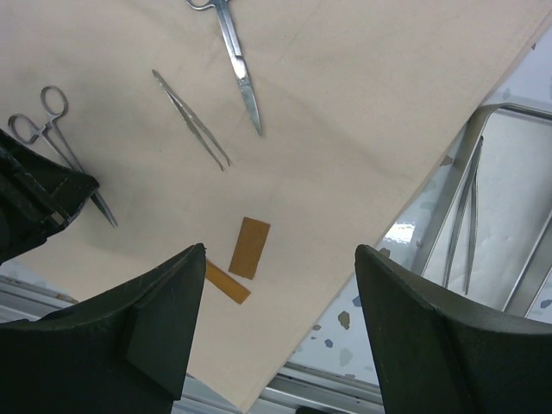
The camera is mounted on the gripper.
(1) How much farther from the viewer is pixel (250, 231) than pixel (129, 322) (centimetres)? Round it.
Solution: 23 cm
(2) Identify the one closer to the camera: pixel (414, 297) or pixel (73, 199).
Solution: Pixel (414, 297)
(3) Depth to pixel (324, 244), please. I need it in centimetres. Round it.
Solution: 30 cm
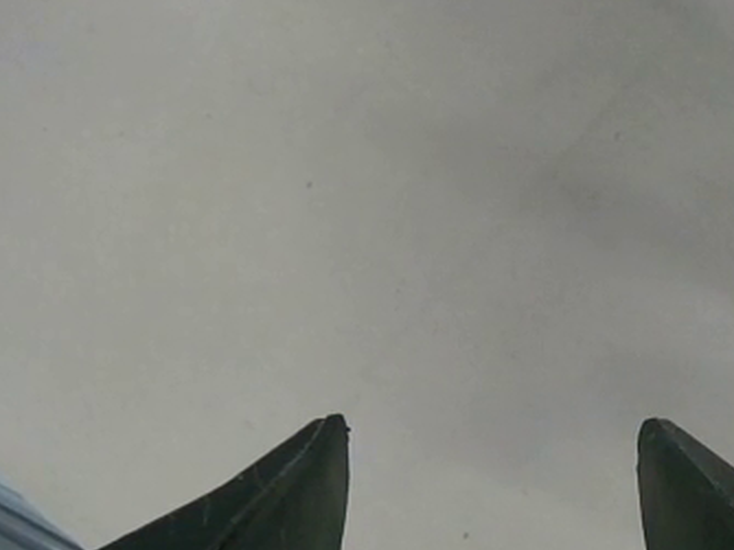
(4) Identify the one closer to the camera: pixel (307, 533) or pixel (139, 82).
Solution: Pixel (307, 533)
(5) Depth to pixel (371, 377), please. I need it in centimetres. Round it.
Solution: 26 cm
